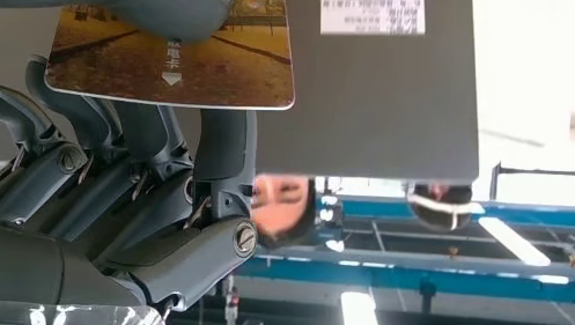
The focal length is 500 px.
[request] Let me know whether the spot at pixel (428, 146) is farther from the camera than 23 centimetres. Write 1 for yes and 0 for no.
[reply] 1
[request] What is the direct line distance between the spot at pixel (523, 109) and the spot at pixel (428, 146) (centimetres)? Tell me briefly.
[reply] Around 21.7 centimetres, point to point.
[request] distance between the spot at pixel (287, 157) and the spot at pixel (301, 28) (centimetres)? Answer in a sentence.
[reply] My estimate is 8.5 centimetres.
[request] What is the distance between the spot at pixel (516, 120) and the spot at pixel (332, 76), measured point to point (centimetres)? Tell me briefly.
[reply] Best guess: 25.4 centimetres.
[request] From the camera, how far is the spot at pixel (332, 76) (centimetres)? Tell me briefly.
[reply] Close to 32.0 centimetres.
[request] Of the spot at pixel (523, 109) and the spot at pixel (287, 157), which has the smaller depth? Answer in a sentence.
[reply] The nearer one is the spot at pixel (287, 157).
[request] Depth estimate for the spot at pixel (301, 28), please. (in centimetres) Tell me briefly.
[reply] About 32.4 centimetres.
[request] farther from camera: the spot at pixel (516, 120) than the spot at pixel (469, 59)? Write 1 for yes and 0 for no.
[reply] 1
